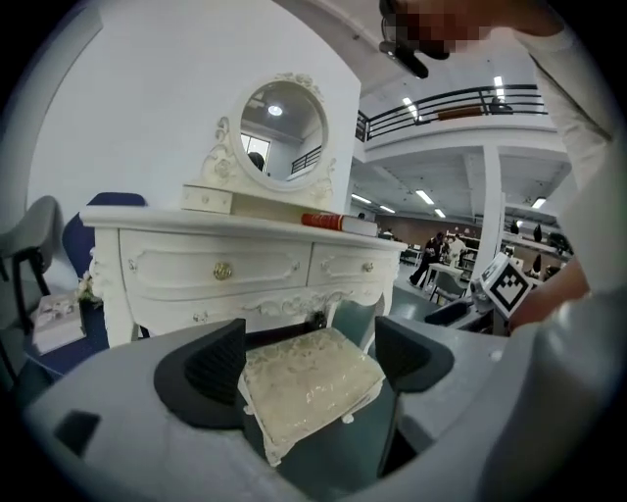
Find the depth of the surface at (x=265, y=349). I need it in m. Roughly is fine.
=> 0.4 m.
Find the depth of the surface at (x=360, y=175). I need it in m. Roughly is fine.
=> 4.0 m.
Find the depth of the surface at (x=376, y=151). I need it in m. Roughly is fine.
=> 2.7 m.
